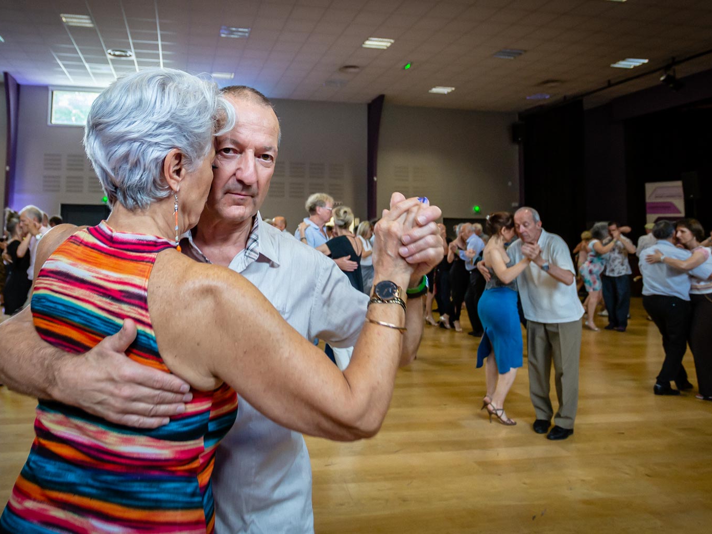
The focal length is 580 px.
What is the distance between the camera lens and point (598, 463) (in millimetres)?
3466

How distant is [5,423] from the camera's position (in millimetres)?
3953

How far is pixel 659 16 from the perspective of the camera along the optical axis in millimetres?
9202

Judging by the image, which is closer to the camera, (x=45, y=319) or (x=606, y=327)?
(x=45, y=319)

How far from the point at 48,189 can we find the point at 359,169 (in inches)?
290

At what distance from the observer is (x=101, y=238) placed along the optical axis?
85 centimetres

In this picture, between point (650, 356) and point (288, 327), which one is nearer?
point (288, 327)

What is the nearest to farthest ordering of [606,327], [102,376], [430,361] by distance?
[102,376] < [430,361] < [606,327]

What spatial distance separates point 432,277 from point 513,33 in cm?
436

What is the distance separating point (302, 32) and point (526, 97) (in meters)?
6.78

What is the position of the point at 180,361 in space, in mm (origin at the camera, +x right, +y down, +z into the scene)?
(-245, 132, 793)

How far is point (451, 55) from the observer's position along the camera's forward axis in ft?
36.2

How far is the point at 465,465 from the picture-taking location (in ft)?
11.1

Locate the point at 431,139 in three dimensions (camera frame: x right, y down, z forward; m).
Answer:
(1.97, -3.34, 15.19)

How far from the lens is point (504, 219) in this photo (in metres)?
4.44

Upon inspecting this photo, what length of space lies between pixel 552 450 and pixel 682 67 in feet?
36.2

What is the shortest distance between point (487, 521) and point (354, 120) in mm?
12893

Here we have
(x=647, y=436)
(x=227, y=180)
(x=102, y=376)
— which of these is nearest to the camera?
(x=102, y=376)

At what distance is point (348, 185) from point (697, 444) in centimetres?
1144

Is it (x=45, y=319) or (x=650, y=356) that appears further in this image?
(x=650, y=356)

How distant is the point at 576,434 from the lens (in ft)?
13.2

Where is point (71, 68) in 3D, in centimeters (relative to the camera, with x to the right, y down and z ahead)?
(-588, -411, 1169)

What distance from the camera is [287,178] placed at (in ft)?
46.2
